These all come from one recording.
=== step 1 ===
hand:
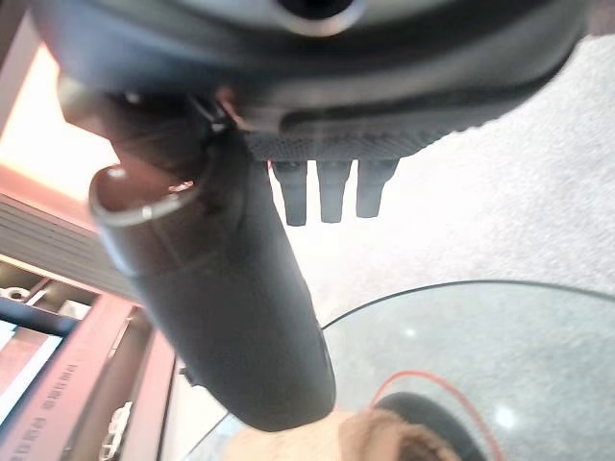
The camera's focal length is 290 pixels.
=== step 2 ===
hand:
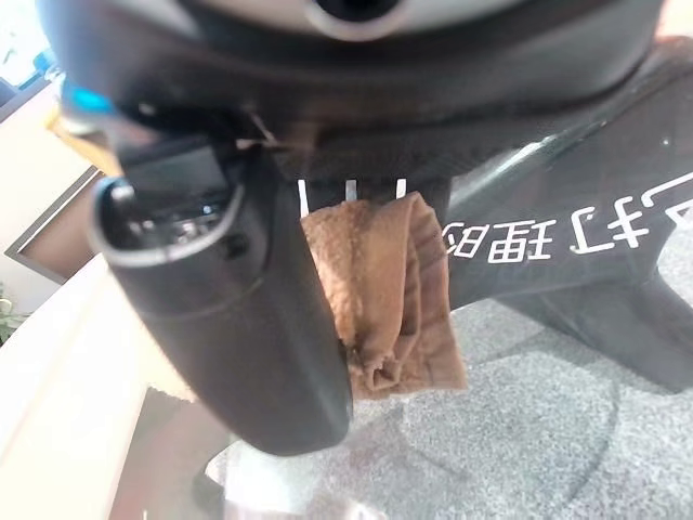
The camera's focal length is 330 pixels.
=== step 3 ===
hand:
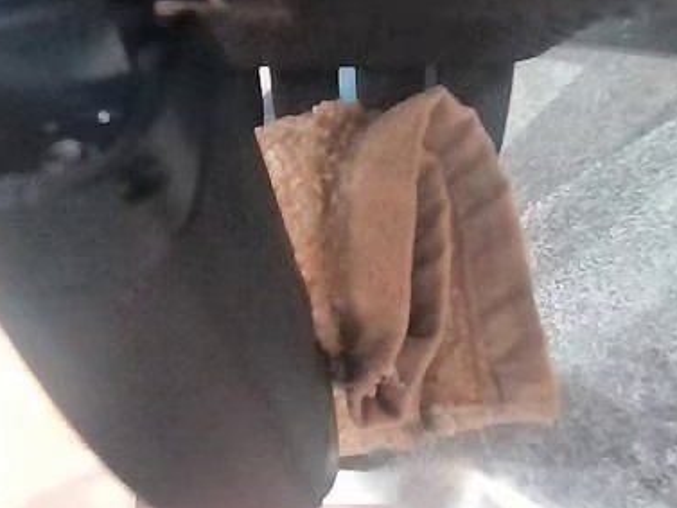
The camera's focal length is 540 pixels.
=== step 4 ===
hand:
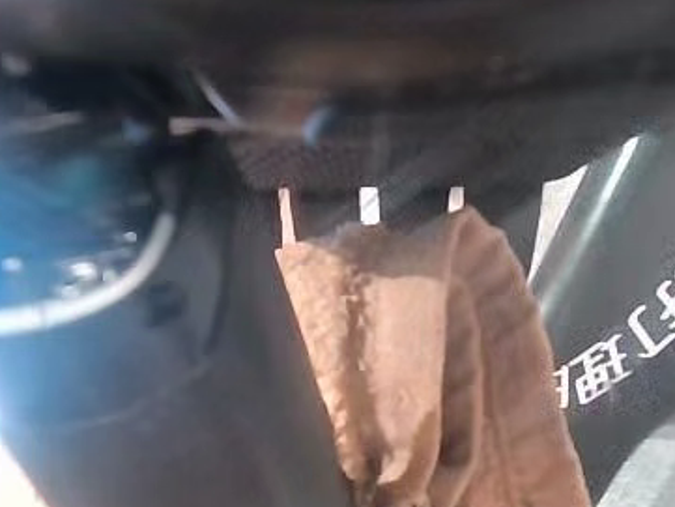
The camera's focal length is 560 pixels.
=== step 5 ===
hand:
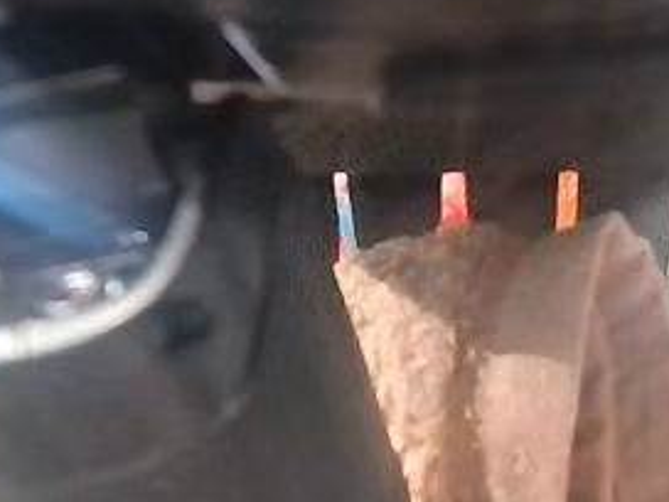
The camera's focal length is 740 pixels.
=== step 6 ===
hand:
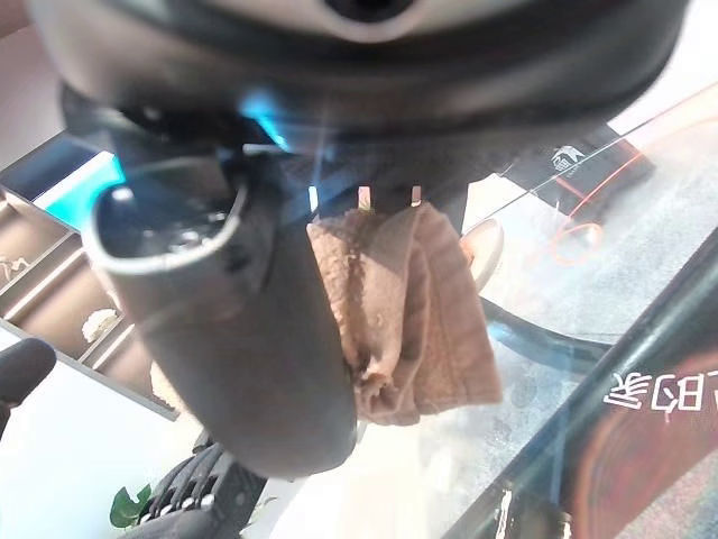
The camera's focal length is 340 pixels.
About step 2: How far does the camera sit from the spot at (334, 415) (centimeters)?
7.7

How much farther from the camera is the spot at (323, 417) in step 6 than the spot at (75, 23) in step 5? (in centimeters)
2.9

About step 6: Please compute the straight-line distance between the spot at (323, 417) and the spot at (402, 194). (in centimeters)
6.2

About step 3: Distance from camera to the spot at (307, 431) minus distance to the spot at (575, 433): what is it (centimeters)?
-38.0

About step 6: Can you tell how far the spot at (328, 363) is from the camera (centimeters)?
7.6

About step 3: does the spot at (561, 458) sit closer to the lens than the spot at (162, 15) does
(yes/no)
no

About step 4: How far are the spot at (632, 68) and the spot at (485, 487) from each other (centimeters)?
7.6

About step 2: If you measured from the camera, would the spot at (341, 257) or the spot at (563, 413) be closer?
spot at (341, 257)

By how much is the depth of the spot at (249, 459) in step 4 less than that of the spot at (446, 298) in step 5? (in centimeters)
3.0

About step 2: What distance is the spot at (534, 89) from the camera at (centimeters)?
4.6

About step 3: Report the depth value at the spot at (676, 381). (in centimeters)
41.4

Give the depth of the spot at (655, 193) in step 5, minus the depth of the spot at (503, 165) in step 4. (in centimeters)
2.6

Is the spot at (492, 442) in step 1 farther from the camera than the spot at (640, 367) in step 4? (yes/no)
no

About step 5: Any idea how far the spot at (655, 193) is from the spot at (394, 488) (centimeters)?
5.3

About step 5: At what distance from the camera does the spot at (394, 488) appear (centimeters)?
7.1

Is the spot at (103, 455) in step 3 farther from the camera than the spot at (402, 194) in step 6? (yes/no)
no

